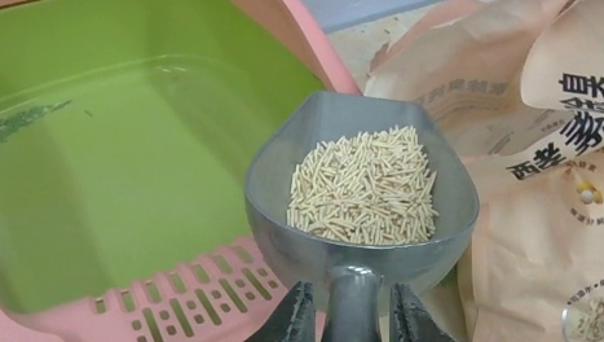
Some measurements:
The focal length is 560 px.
Depth to the point at column 387, row 13, please.
=> In this image, the depth of the point at column 387, row 13 is roughly 662 millimeters.
Depth to the point at column 18, row 222, please.
=> In this image, the depth of the point at column 18, row 222 is roughly 410 millimeters.
Depth to the point at column 163, row 251, please.
=> In this image, the depth of the point at column 163, row 251 is roughly 396 millimeters.
